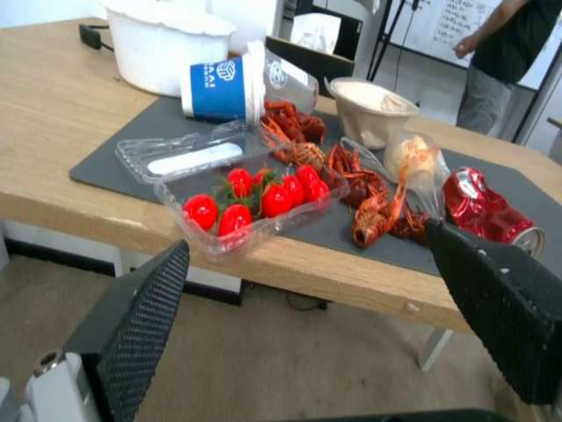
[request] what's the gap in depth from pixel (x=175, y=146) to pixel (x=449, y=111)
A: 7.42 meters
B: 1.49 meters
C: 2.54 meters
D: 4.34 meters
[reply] C
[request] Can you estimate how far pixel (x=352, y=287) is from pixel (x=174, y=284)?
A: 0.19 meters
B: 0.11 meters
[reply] A
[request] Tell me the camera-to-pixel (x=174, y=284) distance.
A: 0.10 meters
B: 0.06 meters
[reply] A
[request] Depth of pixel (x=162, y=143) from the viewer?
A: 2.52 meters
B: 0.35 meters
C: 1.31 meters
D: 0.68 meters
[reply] B
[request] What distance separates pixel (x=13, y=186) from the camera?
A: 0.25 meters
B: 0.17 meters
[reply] A
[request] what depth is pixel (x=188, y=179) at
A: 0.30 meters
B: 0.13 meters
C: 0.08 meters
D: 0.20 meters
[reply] A
